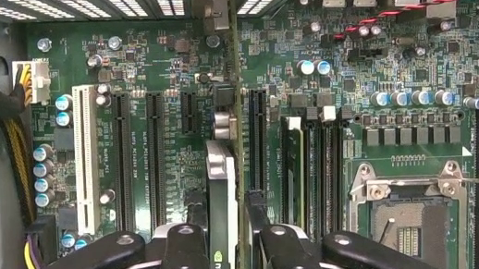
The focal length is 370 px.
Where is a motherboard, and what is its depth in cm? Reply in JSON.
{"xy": [353, 130], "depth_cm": 22.4}
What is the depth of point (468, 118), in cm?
22.6
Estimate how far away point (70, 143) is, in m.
0.213
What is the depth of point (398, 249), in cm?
22.6
